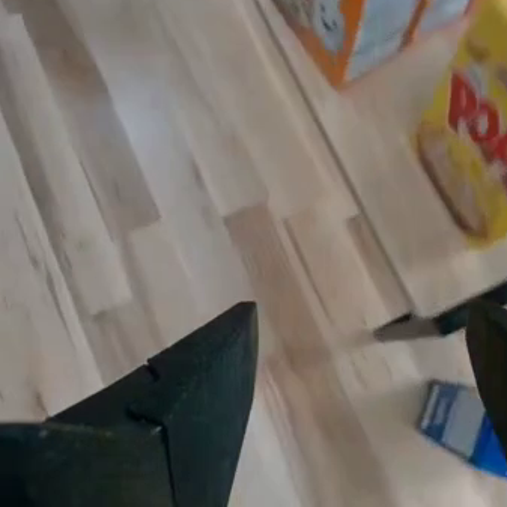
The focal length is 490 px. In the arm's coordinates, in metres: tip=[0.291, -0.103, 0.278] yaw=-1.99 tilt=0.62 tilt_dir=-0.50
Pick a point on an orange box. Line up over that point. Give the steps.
Orange box: pixel (358, 9)
Going straight down, the gripper lands at: (315, 353)
Offset right in the image ~ 0.009 m
Offset up in the image ~ 0.139 m
Image right, in the arm's axes = (cos(yaw), sin(yaw)) = (cos(-1.99), sin(-1.99)) = (-0.407, -0.913)
Image up, in the arm's axes = (-sin(yaw), cos(yaw)) = (0.913, -0.407)
Move = offset right * image right + offset up * image up = 0.009 * (-0.407, -0.913) + 0.139 * (0.913, -0.407) = (0.123, -0.065) m
Goal = tip + move = (0.291, -0.103) + (0.123, -0.065) = (0.414, -0.168) m
Distance to move = sqrt(0.123**2 + (-0.065)**2) = 0.139 m
Already lined up (within 0.02 m)? 0.139 >= 0.02, so no
